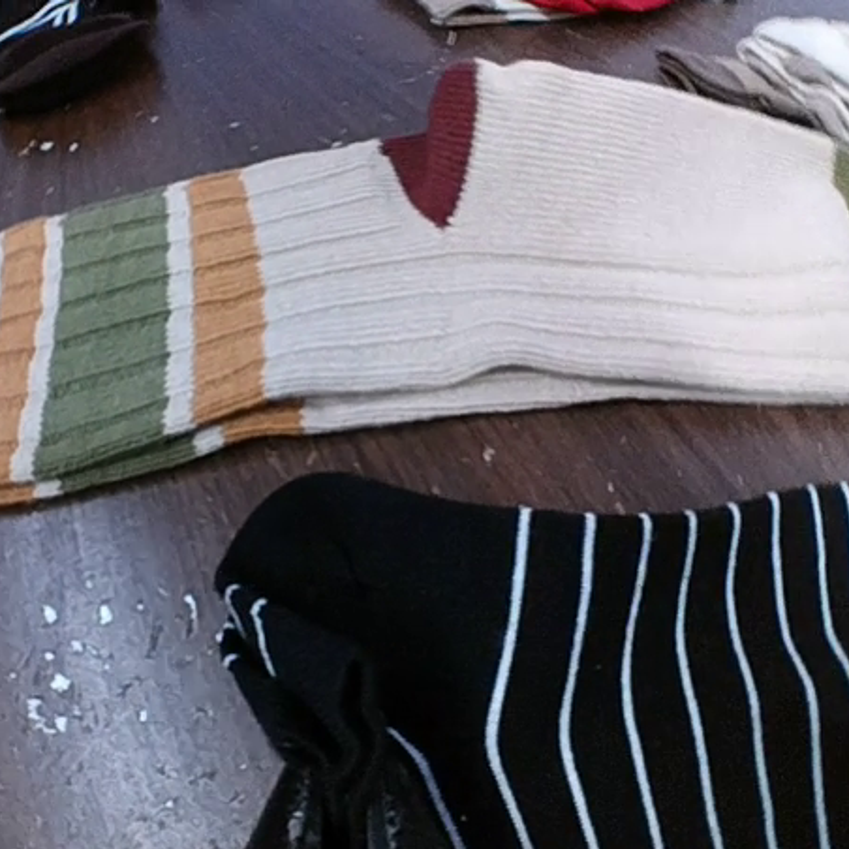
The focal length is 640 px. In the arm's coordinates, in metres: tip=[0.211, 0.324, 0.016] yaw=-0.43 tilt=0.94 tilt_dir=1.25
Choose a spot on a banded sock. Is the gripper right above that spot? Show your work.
Banded sock: at (652, 705)
Going straight down, the gripper lands at: (343, 788)
Gap right in the image ≈ 0.052 m
Gap up in the image ≈ 0.009 m
Image right, in the arm's axes = (cos(yaw), sin(yaw)) = (cos(-0.43), sin(-0.43)) = (0.909, -0.417)
Image up, in the arm's axes = (-sin(yaw), cos(yaw)) = (0.417, 0.909)
Move = gap right × image right + gap up × image up = 0.052 × (0.909, -0.417) + 0.009 × (0.417, 0.909) = (0.051, -0.014) m
Goal = tip + move = (0.211, 0.324) + (0.051, -0.014) = (0.262, 0.310) m
Length of the move = √(0.051² + (-0.014)²) = 0.053 m
Lined up (within 0.02 m)? 0.053 ≥ 0.02, so no
